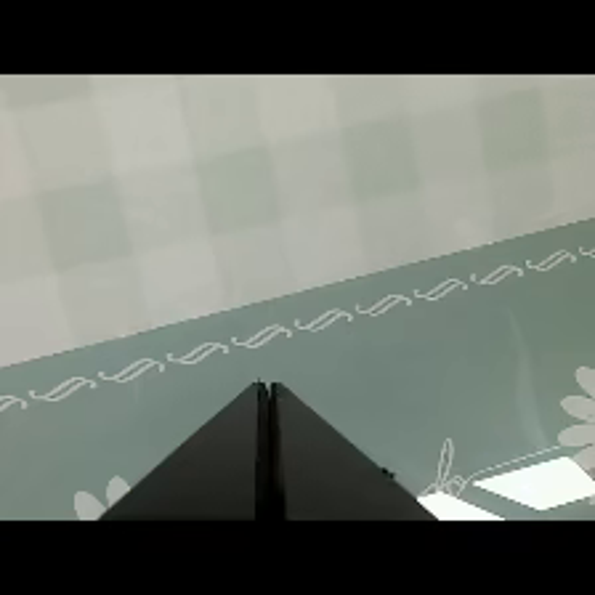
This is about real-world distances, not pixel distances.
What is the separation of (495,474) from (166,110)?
10.97 inches

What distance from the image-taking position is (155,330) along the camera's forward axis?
327mm

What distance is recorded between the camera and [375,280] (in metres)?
0.347

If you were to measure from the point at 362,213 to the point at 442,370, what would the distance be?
10.2 centimetres

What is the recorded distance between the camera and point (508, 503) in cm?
38.7

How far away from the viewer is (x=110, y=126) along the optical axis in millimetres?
304

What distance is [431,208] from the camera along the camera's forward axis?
34.6 centimetres

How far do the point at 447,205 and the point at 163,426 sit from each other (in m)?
0.193

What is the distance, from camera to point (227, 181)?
1.053ft

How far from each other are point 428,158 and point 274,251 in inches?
3.81

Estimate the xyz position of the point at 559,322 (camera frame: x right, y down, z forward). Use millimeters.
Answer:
(165, 9, 374)

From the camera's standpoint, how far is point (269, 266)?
0.333 m

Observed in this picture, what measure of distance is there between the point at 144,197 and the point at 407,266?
0.145 metres

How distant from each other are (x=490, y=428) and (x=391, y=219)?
14.0 centimetres

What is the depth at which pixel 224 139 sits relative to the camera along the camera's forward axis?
0.317 m

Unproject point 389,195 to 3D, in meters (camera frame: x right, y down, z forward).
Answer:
(0.060, -0.060, 0.340)

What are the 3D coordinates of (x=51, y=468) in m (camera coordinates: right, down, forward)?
(-0.115, 0.082, 0.326)

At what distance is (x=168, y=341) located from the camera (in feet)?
1.079
